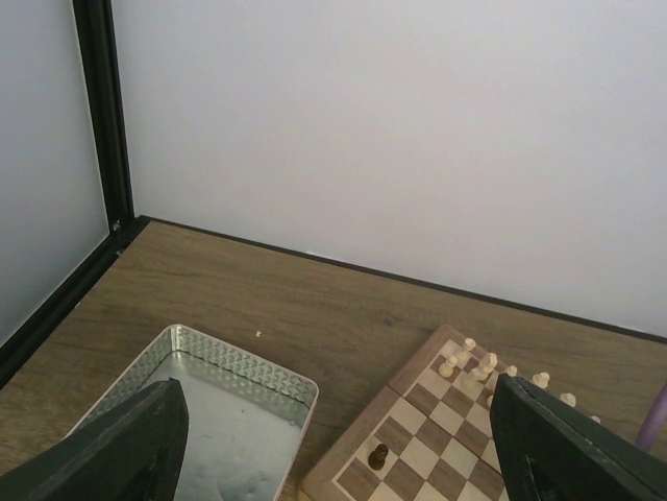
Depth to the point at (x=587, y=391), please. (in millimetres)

536 mm

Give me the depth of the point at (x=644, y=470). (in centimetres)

5.4 cm

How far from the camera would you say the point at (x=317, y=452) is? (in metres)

0.402 m

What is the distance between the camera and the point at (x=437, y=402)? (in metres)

0.446 m

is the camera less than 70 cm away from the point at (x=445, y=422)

Yes

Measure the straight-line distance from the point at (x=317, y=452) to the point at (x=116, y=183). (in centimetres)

47.7 cm

